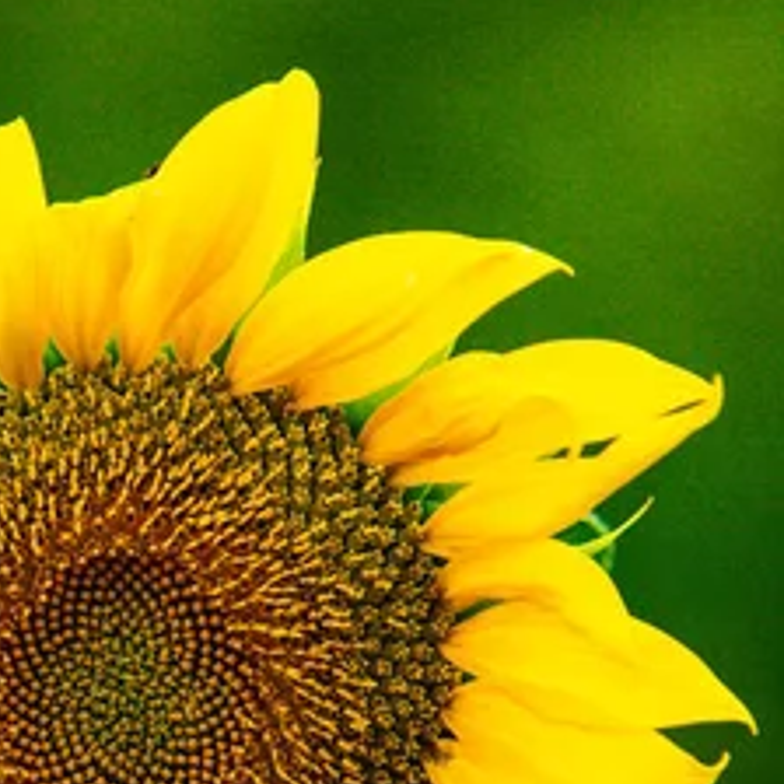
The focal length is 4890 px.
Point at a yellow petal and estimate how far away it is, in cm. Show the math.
Location: (376, 313)
Endpoints: (229, 372), (544, 253)
Span in pixels = √((544 - 229)² + (372 - 253)²) = 337 px
Real span ≈ 4.2 cm
Depth = focal length · real span / span in pixels = 4890 · 4.2 / 337 = 60.9 cm
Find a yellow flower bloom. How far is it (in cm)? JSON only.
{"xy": [127, 694], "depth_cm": 66.0}
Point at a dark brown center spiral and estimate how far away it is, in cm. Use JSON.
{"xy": [134, 680], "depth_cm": 66.0}
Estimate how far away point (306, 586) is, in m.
0.638
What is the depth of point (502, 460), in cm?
61.7
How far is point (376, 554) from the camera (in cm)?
63.5
